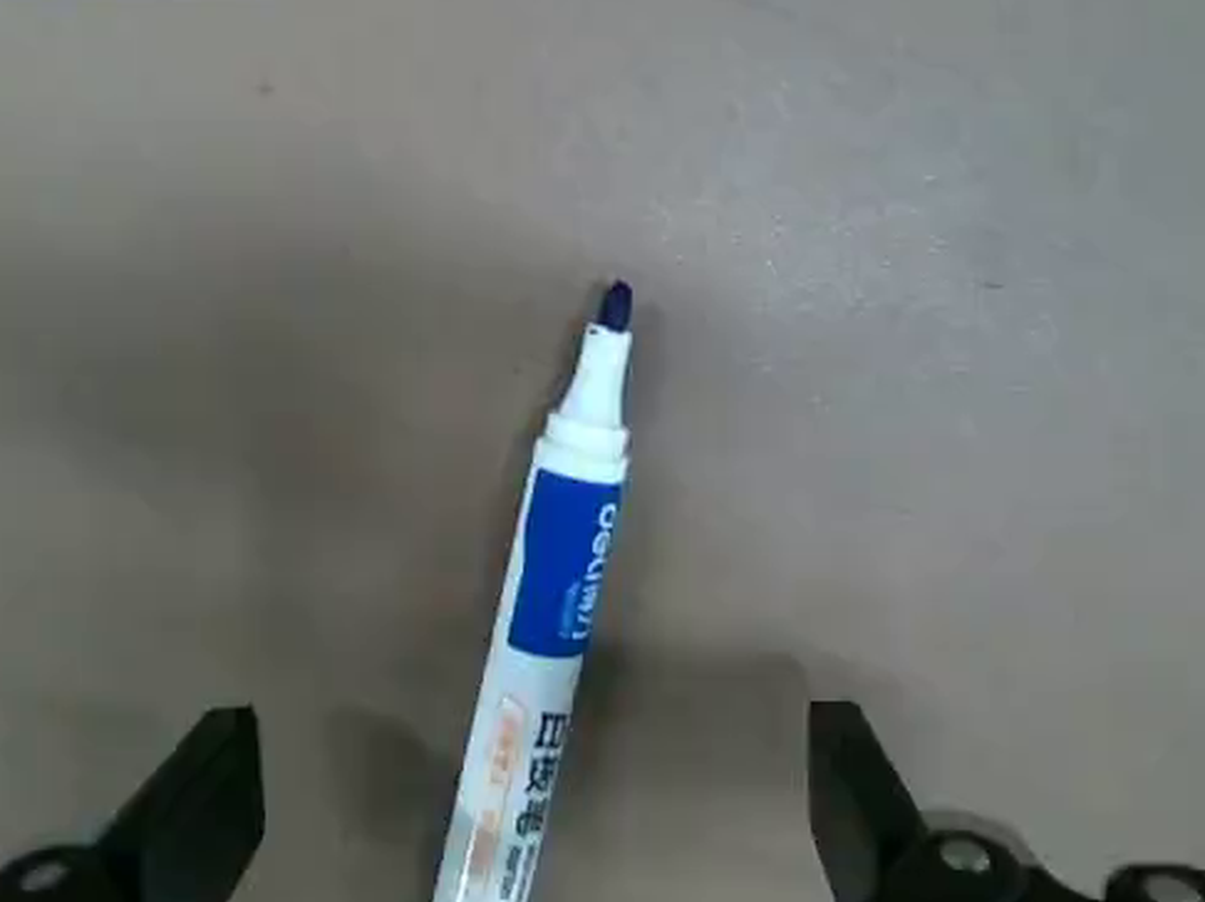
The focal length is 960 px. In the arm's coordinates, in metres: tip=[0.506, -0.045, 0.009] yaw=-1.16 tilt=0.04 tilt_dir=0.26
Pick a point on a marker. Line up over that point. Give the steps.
Marker: at (539, 600)
Where the gripper would land: (543, 714)
Error right in the picture ~ 0.000 m
Error up in the picture ~ 0.022 m
Picture right, in the arm's axes = (cos(yaw), sin(yaw)) = (cos(-1.16), sin(-1.16)) = (0.399, -0.917)
Picture up, in the arm's axes = (-sin(yaw), cos(yaw)) = (0.917, 0.399)
Move = error right * picture right + error up * picture up = 0.000 * (0.399, -0.917) + 0.022 * (0.917, 0.399) = (0.020, 0.009) m
New position = tip + move = (0.506, -0.045) + (0.020, 0.009) = (0.526, -0.036) m
Length of the move = sqrt(0.020**2 + 0.009**2) = 0.022 m
Lined up before moving (within 0.02 m)? 0.022 >= 0.02, so no
